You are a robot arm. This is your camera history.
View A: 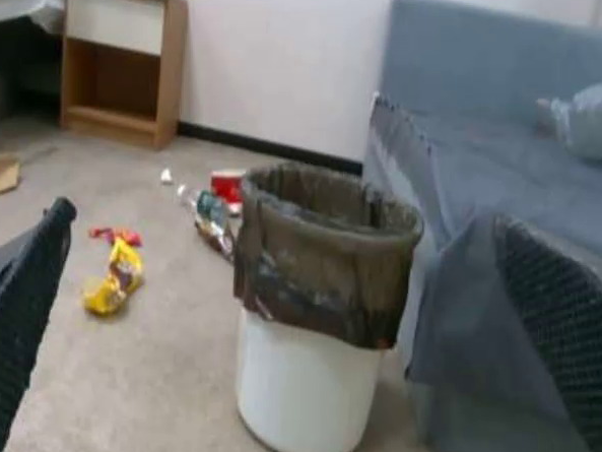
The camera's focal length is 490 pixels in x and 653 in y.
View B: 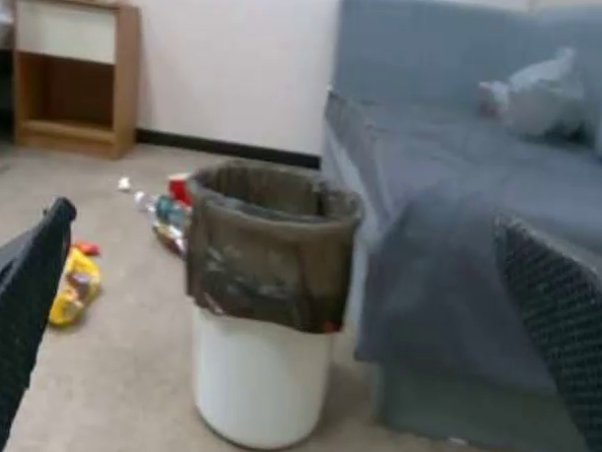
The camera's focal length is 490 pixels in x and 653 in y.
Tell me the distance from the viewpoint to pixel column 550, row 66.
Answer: Approx. 128.0 centimetres
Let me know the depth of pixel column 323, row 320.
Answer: Approx. 63.1 centimetres
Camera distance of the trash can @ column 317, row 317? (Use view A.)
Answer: Approx. 59.1 centimetres
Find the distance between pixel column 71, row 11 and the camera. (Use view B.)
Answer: Approx. 163.1 centimetres
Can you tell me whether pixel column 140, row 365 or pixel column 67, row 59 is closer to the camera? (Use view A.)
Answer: Pixel column 140, row 365
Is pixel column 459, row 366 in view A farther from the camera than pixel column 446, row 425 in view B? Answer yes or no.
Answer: No
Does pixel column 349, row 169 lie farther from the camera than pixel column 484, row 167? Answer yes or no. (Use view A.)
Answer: Yes
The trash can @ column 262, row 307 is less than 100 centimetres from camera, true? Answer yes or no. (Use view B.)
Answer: Yes
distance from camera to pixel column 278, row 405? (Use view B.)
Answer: Approx. 65.5 centimetres
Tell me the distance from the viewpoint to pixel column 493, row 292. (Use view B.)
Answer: Approx. 68.0 centimetres
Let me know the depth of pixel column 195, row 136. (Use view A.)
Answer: Approx. 209.2 centimetres
